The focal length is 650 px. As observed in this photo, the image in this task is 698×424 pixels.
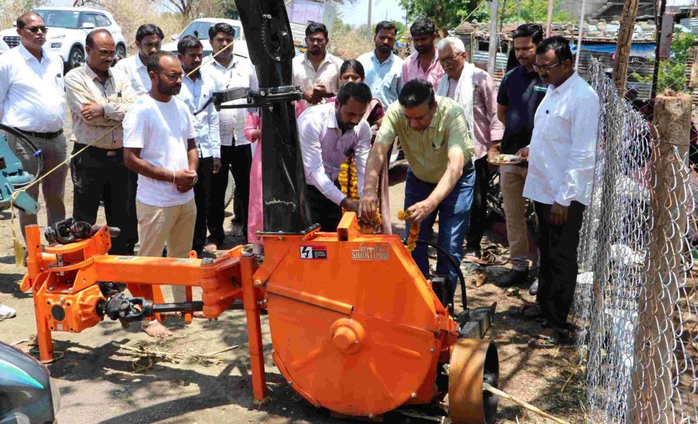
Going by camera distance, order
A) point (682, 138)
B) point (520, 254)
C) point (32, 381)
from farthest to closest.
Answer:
1. point (520, 254)
2. point (32, 381)
3. point (682, 138)

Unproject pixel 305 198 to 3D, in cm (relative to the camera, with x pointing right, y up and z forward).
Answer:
(-25, 8, 371)

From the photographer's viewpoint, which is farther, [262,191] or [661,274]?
[262,191]

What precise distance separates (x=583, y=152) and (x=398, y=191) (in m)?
4.88

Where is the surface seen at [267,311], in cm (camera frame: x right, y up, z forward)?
(-47, -57, 372)

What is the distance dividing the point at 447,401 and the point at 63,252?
99.3 inches

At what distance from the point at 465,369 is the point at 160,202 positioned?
8.21ft

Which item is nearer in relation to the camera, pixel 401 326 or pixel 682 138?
pixel 682 138

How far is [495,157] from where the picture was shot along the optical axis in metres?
5.57

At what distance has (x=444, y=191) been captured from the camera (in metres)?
4.24

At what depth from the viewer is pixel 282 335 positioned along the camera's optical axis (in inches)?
144

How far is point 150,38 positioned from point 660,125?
5393 mm

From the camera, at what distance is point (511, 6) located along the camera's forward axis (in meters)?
20.0

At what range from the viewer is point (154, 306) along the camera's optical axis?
400 cm

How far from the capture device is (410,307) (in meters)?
3.33

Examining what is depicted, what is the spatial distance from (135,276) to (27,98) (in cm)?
276

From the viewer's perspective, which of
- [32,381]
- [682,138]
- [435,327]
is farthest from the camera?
[435,327]

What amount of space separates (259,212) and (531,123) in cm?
251

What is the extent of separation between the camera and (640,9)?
14.4 metres

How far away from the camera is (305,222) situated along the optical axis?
11.9 feet

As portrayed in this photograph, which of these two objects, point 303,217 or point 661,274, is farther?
point 303,217

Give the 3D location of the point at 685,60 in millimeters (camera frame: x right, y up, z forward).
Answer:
(7864, 3547, 15125)

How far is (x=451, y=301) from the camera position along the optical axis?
4078 mm
